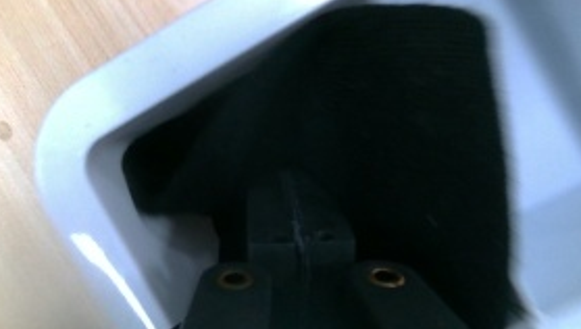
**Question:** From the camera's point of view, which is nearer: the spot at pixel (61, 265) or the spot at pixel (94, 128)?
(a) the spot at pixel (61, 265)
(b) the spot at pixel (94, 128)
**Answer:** b

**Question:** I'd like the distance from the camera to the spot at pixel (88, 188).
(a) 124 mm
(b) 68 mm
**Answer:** b

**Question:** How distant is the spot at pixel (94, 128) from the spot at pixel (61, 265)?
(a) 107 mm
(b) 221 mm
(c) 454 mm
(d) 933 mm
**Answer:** a

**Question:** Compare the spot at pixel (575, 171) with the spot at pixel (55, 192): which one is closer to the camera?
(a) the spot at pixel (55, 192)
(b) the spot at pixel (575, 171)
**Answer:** a

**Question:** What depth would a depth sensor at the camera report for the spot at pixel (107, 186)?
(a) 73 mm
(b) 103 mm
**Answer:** a

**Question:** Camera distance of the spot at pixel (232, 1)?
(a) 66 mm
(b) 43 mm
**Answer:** a

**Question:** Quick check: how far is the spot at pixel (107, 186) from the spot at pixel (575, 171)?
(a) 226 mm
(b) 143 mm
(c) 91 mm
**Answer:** b

